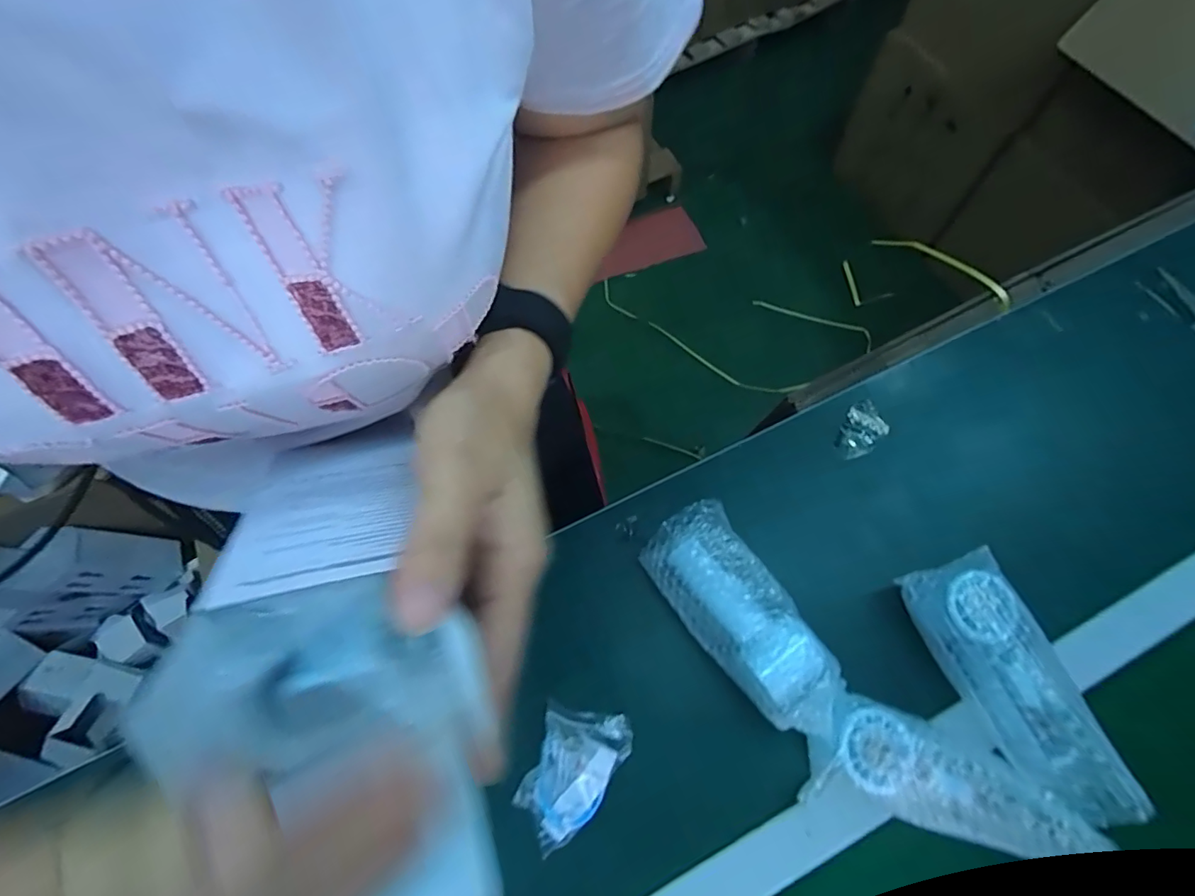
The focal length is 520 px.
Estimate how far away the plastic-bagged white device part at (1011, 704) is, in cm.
42.2
